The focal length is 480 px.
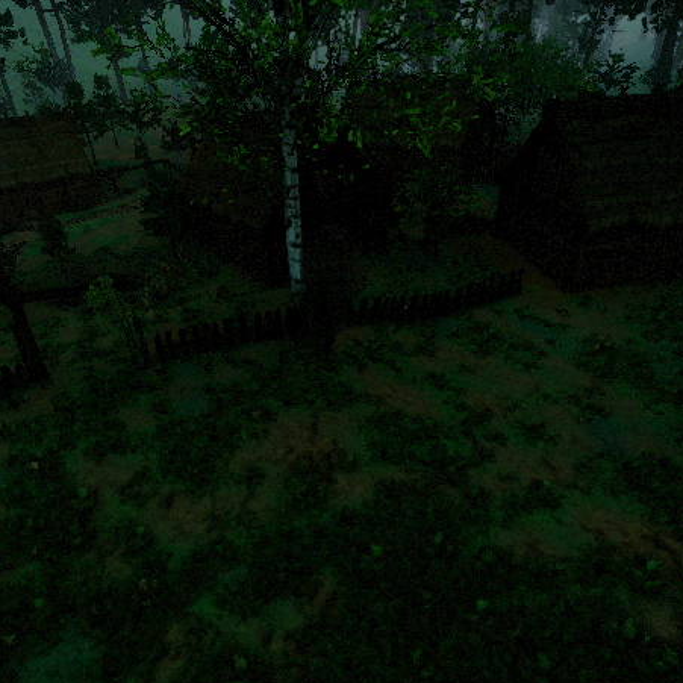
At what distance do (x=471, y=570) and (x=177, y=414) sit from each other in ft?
31.4

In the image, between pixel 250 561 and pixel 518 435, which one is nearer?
pixel 250 561

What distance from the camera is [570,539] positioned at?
11372 millimetres

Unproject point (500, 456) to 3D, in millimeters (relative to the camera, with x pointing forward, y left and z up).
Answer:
(14802, -4547, -3359)

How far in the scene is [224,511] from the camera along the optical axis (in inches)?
467

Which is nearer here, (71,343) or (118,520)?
(118,520)

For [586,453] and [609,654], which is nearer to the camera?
[609,654]

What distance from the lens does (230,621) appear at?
9.40m

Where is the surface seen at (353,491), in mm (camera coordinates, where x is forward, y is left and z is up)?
(12509, -241, -3824)

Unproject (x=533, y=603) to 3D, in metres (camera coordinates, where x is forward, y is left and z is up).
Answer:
(9.89, -3.65, -5.07)

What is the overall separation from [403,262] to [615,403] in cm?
1400

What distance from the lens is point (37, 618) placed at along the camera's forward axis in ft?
29.9

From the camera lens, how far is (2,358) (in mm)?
21588

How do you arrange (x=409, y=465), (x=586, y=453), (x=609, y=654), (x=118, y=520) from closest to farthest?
(x=609, y=654), (x=118, y=520), (x=409, y=465), (x=586, y=453)

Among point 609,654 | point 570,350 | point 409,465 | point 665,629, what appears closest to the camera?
point 609,654

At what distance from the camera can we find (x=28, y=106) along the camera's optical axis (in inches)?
2862

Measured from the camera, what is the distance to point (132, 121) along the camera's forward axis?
55894mm

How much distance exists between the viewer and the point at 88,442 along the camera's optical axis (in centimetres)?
1399

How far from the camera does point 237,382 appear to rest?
16.6 m

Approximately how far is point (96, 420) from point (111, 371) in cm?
295

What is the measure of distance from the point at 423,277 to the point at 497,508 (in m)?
16.1

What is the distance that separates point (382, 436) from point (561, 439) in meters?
5.56

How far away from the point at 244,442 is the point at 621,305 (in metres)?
18.4
